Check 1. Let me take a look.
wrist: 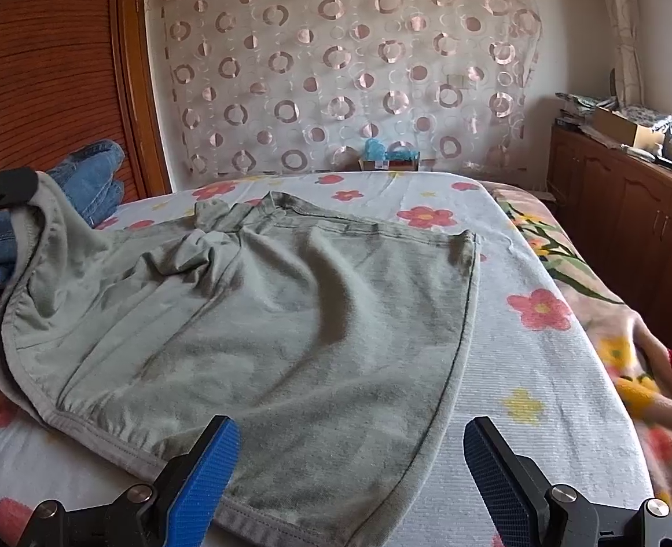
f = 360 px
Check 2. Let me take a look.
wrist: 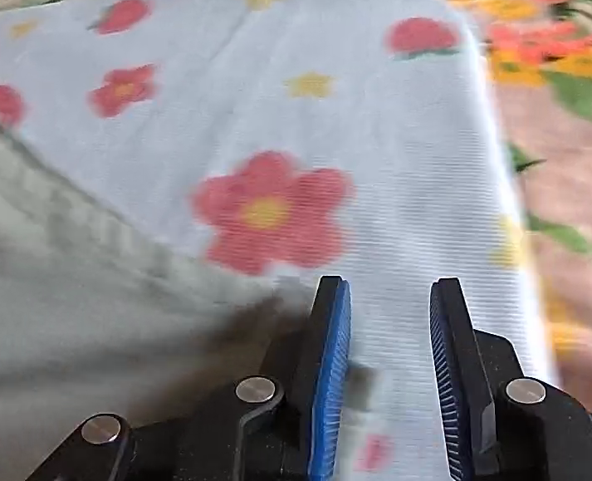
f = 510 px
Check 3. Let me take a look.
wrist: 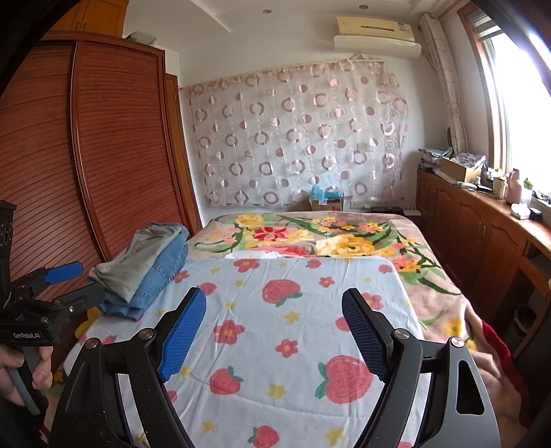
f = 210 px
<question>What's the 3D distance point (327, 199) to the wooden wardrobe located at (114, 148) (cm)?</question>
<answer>158.0</answer>
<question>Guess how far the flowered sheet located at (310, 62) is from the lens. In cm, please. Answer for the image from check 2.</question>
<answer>24.7</answer>
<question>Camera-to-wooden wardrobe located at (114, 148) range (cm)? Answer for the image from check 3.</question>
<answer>87.6</answer>
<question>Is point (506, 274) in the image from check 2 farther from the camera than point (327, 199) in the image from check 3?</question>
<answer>nope</answer>
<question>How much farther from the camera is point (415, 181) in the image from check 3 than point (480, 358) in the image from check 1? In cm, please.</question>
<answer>136.8</answer>
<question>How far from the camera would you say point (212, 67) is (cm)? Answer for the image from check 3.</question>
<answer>149.7</answer>
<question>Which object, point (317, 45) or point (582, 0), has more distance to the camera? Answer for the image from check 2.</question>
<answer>point (582, 0)</answer>
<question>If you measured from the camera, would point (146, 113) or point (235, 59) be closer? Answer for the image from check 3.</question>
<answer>point (146, 113)</answer>
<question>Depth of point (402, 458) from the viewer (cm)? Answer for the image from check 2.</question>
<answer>13.5</answer>
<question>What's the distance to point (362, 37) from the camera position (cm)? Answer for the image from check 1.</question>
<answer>172.4</answer>
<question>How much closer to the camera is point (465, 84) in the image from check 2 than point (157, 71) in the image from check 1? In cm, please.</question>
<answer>166.8</answer>
